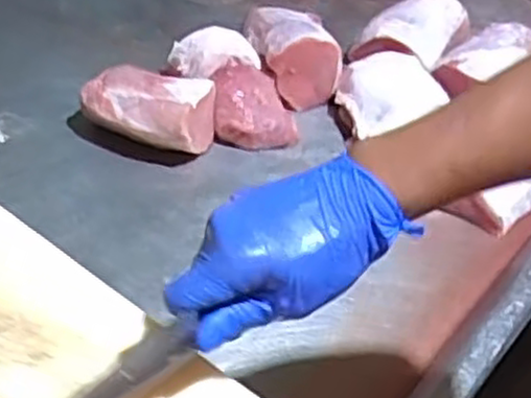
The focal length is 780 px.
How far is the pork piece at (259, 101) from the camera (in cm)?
93.1
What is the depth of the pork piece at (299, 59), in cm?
99.7
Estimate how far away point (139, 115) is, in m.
0.869
